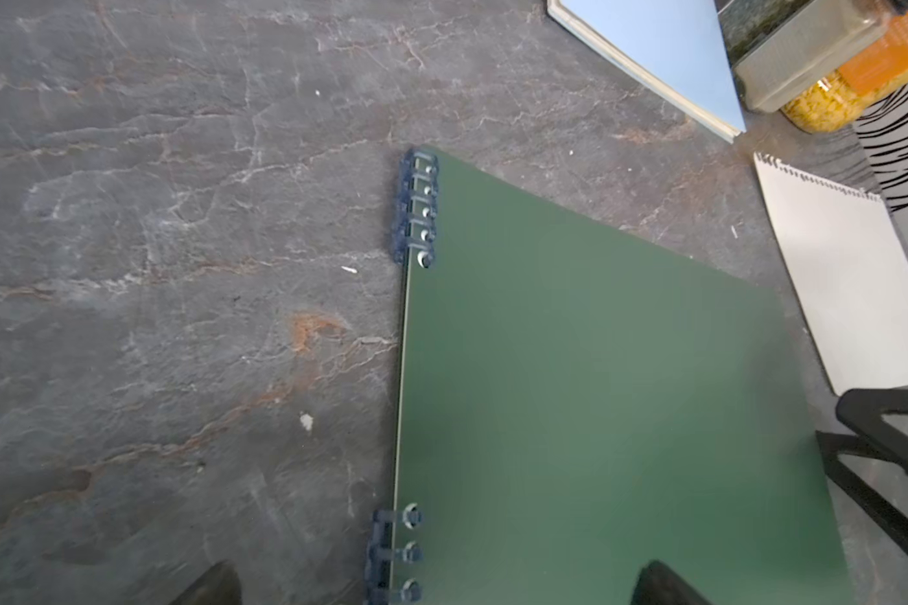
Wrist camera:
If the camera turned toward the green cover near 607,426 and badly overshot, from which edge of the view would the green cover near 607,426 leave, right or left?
Left.

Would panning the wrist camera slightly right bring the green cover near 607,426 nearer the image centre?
Yes.

